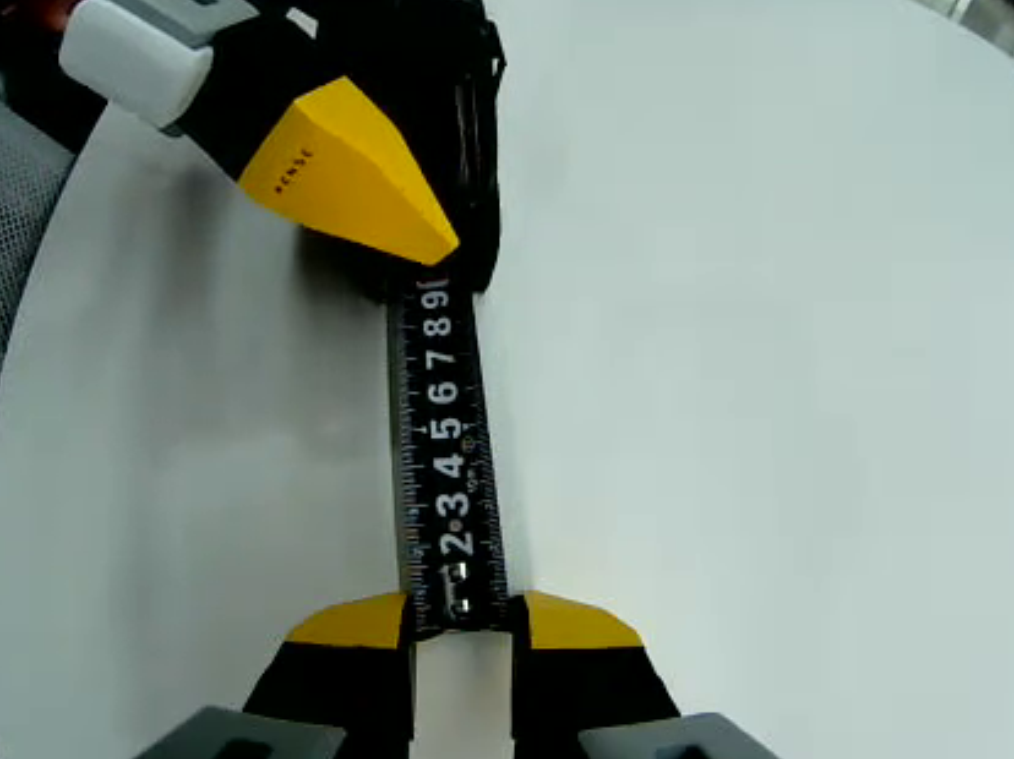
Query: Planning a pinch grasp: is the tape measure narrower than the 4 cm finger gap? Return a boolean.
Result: true
